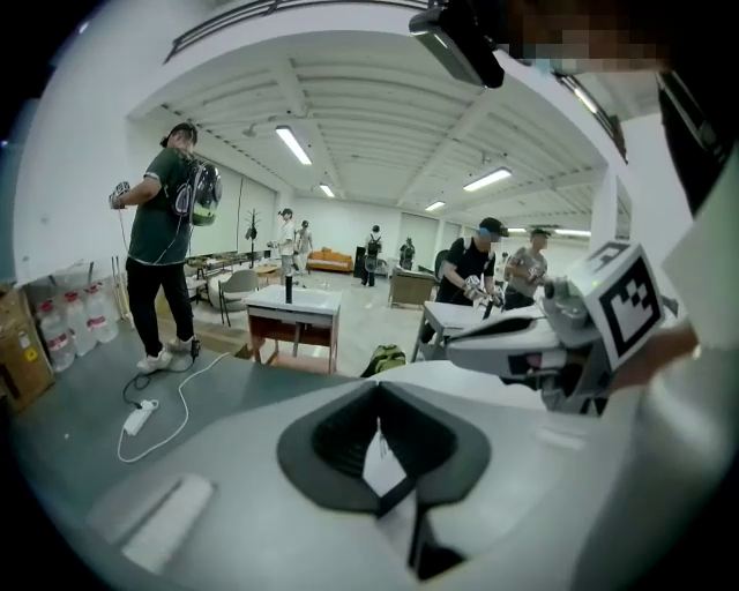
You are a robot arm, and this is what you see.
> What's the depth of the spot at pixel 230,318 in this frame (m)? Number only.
2.119
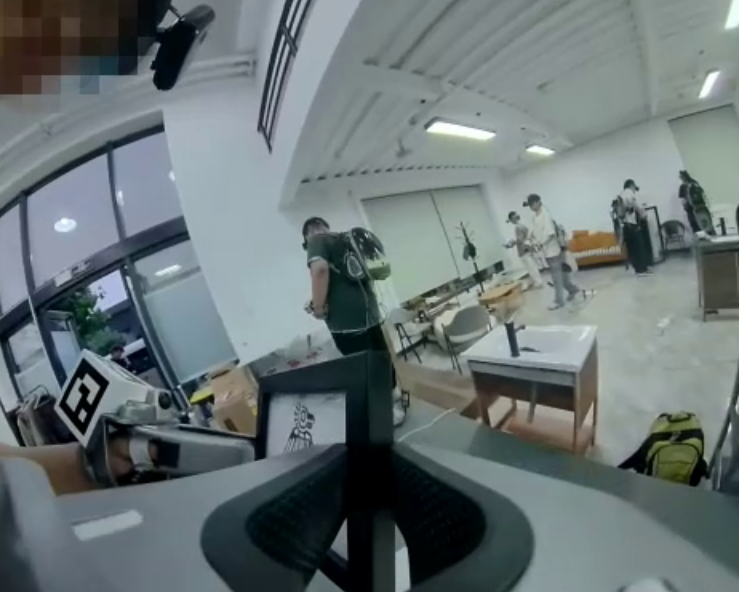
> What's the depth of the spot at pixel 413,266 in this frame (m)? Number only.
4.260
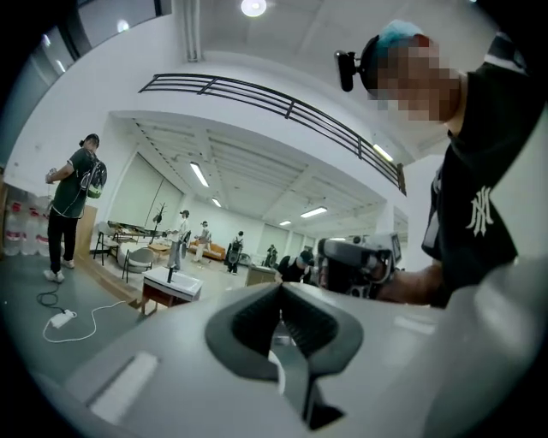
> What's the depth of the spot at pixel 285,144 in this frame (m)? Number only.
1.477
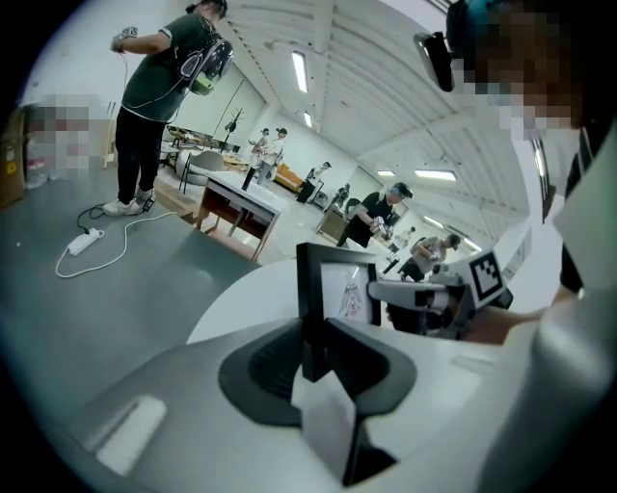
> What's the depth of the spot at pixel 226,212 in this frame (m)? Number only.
1.196
